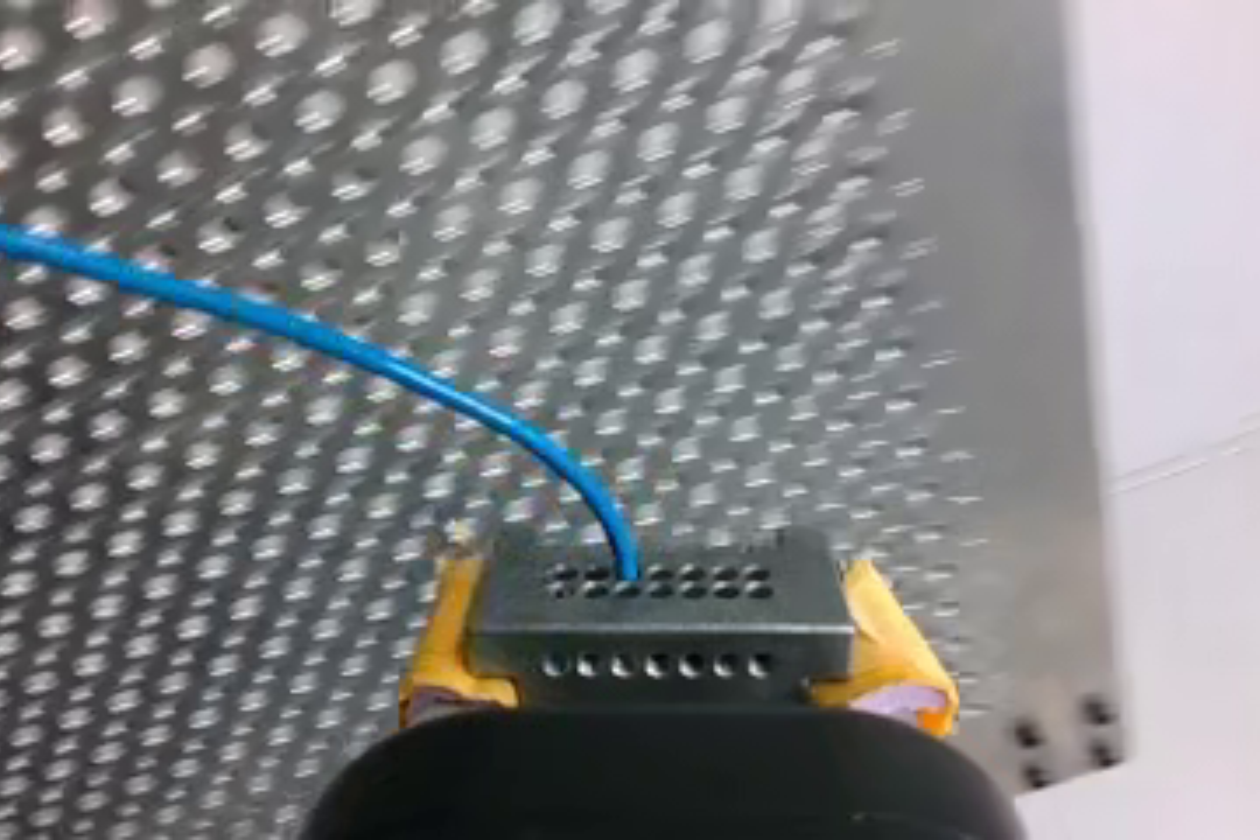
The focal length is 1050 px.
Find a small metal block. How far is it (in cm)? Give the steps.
Location: (726, 628)
Edges: (474, 617), (848, 617)
Apparent size = 848 - 474 = 374 px
Real size ≈ 4.0 cm
Depth = focal length * real size / apparent size = 1050 * 4.0 / 374 = 11.2 cm
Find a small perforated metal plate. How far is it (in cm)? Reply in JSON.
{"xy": [694, 218], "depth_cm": 30.2}
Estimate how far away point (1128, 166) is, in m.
0.313
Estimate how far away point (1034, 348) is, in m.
0.340
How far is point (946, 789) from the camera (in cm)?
8.2
